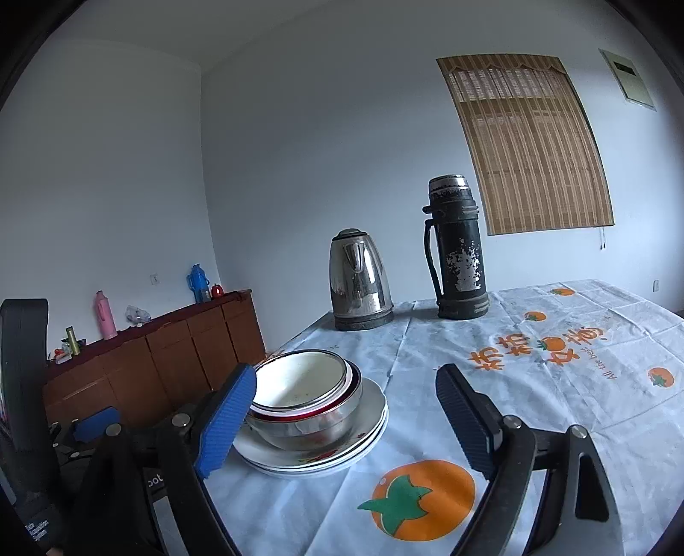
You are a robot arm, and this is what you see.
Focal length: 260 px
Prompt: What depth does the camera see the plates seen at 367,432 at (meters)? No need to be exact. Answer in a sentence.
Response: The plates seen at 367,432 lie at roughly 0.2 m from the camera.

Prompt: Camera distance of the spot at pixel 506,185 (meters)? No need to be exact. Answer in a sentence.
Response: In camera coordinates, the spot at pixel 506,185 has a depth of 1.5 m.

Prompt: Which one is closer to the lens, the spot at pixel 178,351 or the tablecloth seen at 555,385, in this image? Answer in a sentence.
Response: Weighing the spot at pixel 178,351 against the tablecloth seen at 555,385 for camera distance, the nearer is the tablecloth seen at 555,385.

